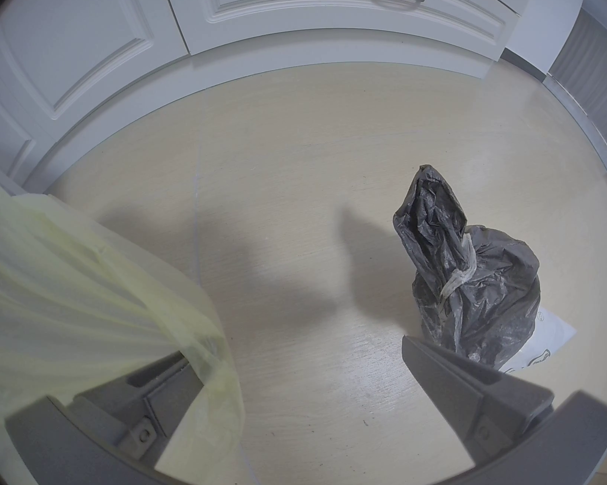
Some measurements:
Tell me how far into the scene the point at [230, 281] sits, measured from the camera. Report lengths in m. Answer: 0.184 metres
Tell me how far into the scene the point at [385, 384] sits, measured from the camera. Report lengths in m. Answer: 0.141 metres
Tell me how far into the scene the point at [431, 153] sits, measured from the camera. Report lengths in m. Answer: 0.225 metres
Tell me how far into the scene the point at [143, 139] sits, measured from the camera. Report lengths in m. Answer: 0.278 metres
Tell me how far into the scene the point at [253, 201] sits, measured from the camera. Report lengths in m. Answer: 0.213 metres
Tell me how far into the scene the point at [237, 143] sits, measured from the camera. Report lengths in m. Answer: 0.247 metres
